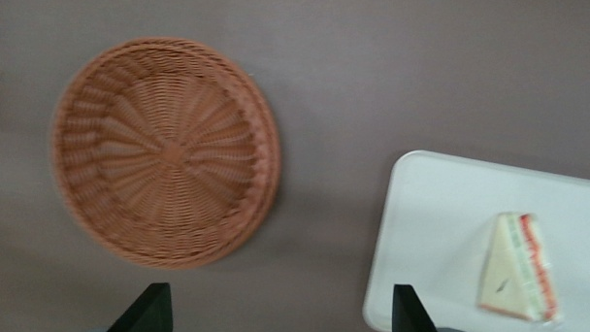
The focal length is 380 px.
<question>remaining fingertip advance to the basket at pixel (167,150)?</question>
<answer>Approximately 35.8 cm.</answer>
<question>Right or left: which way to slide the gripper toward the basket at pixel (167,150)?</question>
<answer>left</answer>
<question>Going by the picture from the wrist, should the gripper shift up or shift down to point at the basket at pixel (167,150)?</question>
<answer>Nudge it up.</answer>
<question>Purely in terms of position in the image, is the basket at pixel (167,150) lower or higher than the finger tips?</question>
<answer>The basket at pixel (167,150) is higher in the image.</answer>
